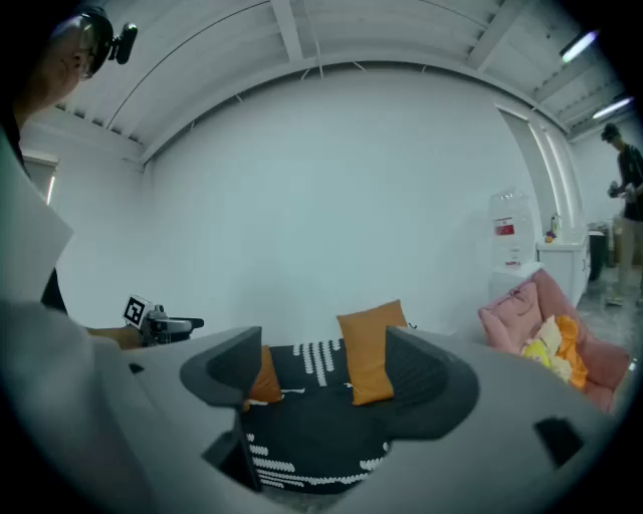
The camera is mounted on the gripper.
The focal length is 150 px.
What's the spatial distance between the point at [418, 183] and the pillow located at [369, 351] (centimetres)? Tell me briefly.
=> I get 102.0cm.
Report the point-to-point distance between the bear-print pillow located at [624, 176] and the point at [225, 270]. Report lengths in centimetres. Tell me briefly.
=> There isn't a bear-print pillow in this view.
